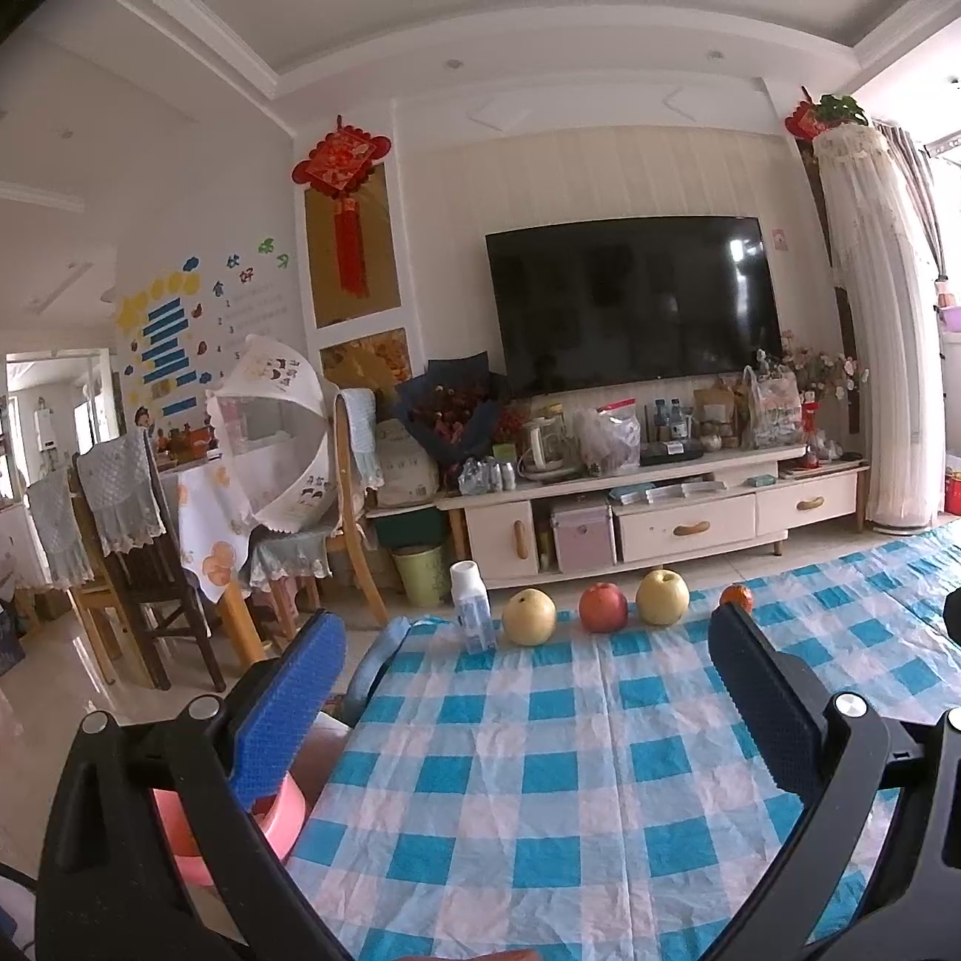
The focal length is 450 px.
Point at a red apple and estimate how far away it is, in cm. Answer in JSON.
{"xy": [604, 606], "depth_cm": 62.3}
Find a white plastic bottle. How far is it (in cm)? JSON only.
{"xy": [468, 592], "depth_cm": 61.5}
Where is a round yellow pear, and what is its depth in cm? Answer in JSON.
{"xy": [662, 599], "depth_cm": 60.9}
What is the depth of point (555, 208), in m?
1.655
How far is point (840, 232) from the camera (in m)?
1.393
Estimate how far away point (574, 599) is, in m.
1.596
